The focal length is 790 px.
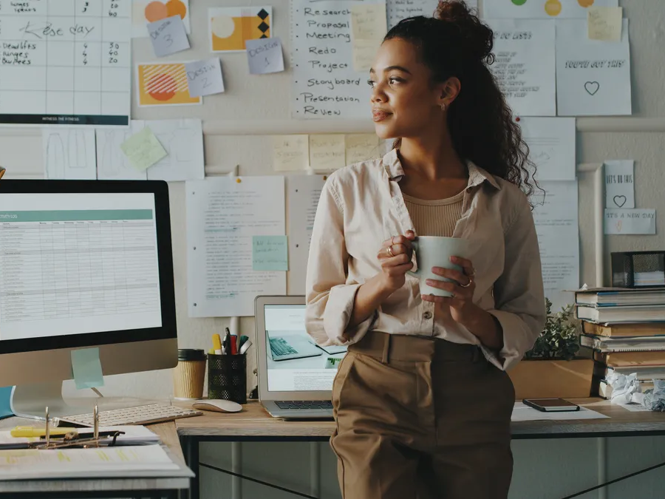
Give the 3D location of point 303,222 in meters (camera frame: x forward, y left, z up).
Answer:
(2.28, 0.08, 0.08)

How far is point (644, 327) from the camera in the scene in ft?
7.08

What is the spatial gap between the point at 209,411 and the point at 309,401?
26 cm

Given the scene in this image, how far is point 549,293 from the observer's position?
7.71 feet

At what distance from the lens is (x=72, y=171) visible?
2.20 metres

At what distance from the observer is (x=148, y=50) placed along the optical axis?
7.36 ft

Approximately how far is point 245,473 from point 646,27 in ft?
5.80

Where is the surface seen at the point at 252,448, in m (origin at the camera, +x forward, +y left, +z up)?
(2.27, 0.23, -0.57)

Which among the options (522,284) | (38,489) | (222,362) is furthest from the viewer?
(222,362)

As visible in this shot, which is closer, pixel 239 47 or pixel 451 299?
pixel 451 299

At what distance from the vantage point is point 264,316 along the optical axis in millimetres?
2088

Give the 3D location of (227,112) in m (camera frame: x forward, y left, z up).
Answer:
(2.27, 0.30, 0.39)

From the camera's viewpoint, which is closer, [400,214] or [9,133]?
[400,214]

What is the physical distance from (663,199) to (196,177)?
1384 millimetres

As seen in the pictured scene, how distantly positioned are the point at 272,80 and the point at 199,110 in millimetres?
228

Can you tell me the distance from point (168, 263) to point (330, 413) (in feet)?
1.69

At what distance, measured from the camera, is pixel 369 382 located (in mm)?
1419

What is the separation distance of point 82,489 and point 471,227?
811 mm

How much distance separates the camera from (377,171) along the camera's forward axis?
155 centimetres

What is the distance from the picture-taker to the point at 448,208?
151 cm

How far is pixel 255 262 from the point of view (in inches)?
89.2

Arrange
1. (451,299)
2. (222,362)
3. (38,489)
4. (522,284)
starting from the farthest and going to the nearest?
1. (222,362)
2. (522,284)
3. (451,299)
4. (38,489)

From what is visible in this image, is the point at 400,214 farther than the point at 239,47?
No
